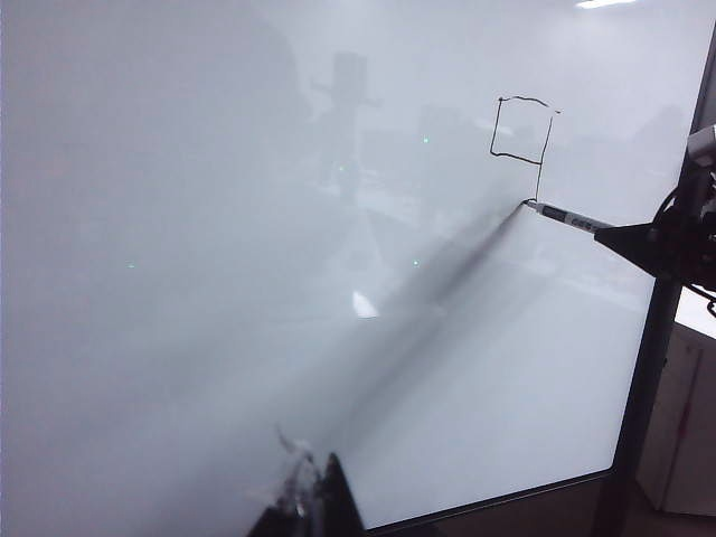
1. What's the camera's distance to point <337, 457>?
Approx. 0.577 m
2. How much depth separates point <405, 113> from point <524, 332>?
Approx. 0.157 m
3. Find the difference in distance from the camera, point <531, 436> versus point <300, 439>.
Approx. 0.148 m
4. Point <405, 113> and point <524, 332>: distance?
Approx. 0.315 m
5. 0.9 m: is point <539, 165> farther than that from the camera? (yes/no)
No
6. So how far away from us is point <128, 468> in this picture?
Approx. 0.483 m
7. Distance between point <531, 436> and point <337, 457> please
Approx. 0.286 m
